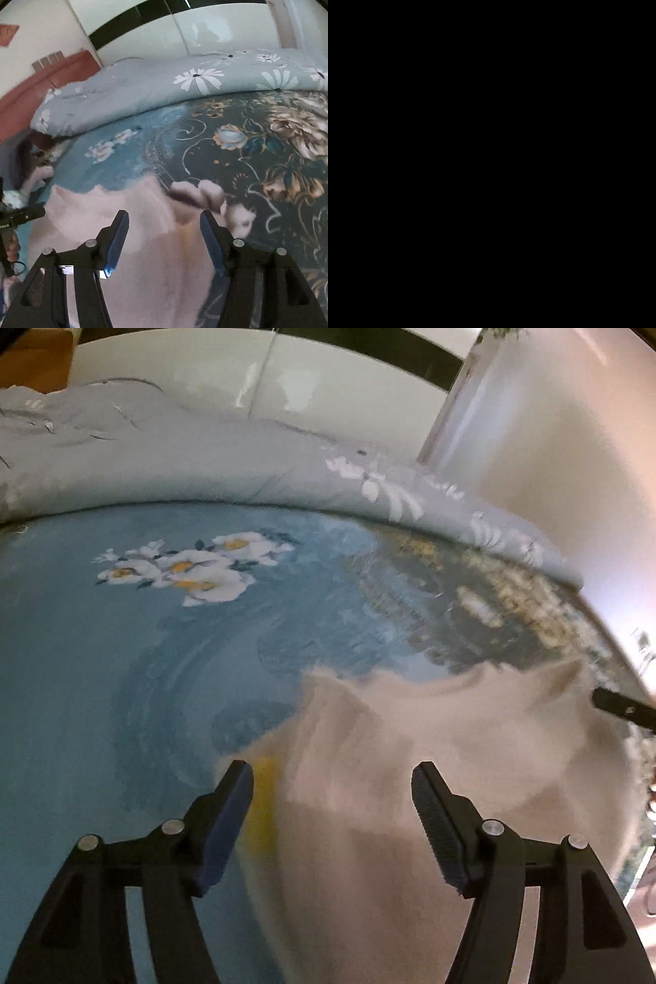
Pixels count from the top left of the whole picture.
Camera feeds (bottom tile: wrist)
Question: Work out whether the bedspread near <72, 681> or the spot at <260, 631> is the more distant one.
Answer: spot at <260, 631>

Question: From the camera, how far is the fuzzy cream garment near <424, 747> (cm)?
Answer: 17

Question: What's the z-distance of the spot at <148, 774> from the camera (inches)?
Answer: 6

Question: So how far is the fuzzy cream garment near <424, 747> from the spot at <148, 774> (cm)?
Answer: 17

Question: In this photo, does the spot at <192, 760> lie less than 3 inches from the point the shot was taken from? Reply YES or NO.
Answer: NO

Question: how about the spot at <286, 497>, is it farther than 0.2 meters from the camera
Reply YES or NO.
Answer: YES

